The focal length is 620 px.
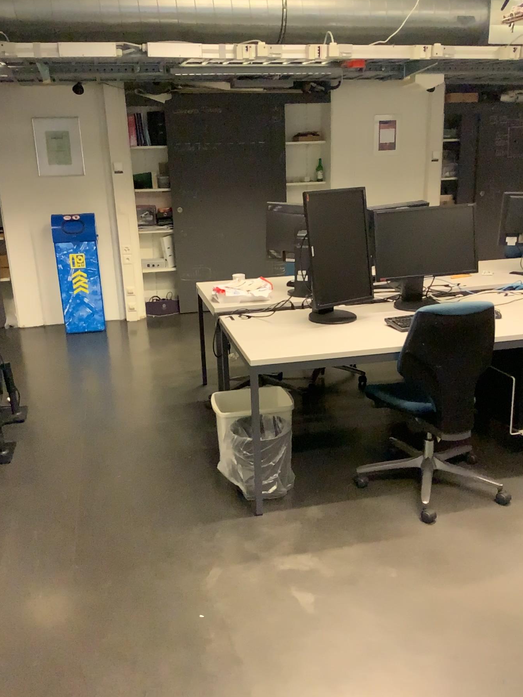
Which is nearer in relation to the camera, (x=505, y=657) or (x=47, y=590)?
(x=505, y=657)

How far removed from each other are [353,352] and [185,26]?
276 cm

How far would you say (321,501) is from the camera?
288 centimetres

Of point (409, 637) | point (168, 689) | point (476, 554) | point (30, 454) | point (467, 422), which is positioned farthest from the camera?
point (30, 454)

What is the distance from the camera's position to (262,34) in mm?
4257

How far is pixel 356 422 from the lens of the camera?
12.2 ft

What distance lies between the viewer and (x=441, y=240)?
325 centimetres

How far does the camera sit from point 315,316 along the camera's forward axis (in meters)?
3.08

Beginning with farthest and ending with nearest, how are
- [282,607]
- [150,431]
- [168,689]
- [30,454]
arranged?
1. [150,431]
2. [30,454]
3. [282,607]
4. [168,689]

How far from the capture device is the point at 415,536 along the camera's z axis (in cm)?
258

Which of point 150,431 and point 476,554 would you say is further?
point 150,431

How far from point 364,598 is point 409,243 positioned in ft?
5.87

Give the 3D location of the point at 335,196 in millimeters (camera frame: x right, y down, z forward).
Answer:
(360, -737, 3020)

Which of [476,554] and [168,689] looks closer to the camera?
[168,689]

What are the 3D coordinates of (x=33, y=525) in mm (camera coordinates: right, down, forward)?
(-1003, 777, 2749)

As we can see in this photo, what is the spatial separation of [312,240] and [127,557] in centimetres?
160

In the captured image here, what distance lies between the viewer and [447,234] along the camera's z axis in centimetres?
325

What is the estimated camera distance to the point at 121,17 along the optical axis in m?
4.03

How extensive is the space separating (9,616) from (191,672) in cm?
72

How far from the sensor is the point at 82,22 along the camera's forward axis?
159 inches

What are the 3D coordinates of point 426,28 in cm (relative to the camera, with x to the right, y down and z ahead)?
(113, -219, 427)

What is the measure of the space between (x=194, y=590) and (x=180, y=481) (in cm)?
83

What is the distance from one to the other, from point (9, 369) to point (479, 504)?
10.5 feet
